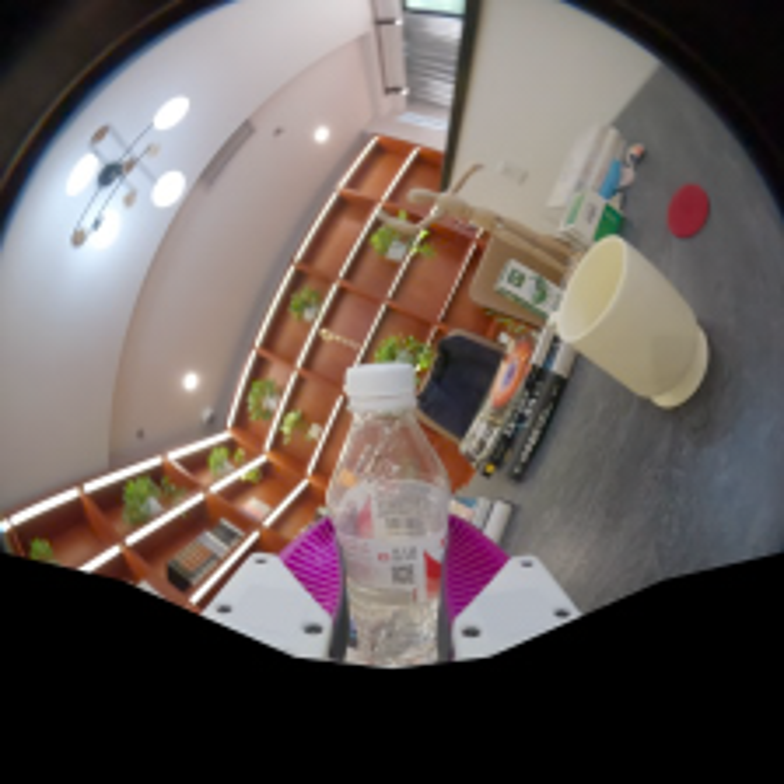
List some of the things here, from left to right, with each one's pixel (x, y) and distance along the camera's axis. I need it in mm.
green potted plant: [218, 460], 2111 mm
green potted plant: [264, 393], 2442 mm
wooden shelf: [285, 334], 2572 mm
green potted plant: [295, 421], 2508 mm
green potted plant: [302, 302], 2376 mm
wooden shelf: [330, 246], 2489 mm
wooden shelf: [351, 316], 2497 mm
wooden shelf: [376, 173], 2398 mm
green potted plant: [393, 246], 2246 mm
green potted plant: [414, 351], 2288 mm
wooden shelf: [425, 173], 2351 mm
green and white box: [516, 281], 426 mm

